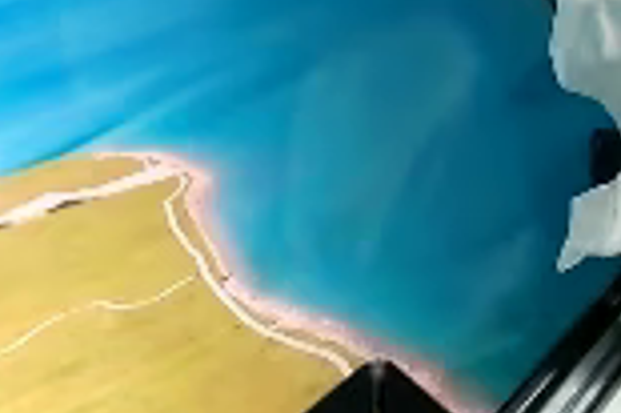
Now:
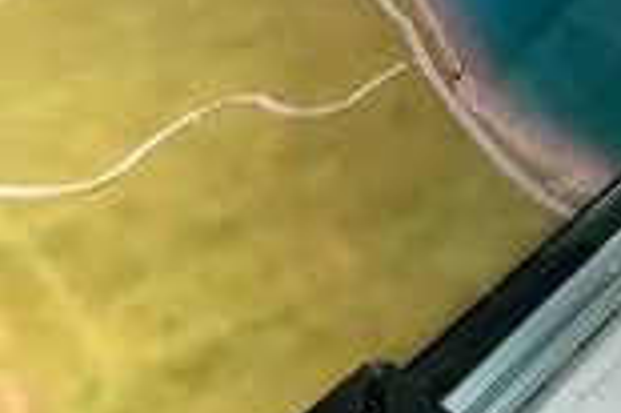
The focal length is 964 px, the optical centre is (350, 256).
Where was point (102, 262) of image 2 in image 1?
out of view
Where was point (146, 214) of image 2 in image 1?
out of view
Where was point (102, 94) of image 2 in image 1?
out of view
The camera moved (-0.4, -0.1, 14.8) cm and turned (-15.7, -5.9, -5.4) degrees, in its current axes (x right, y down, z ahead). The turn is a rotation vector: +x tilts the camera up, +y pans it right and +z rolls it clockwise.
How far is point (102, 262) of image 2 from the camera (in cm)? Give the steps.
In image 1: out of view, so can't triangulate
Depth by eye ≈ 44.5 cm
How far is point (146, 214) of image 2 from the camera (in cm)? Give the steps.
In image 1: out of view, so can't triangulate
Depth by eye ≈ 45.9 cm
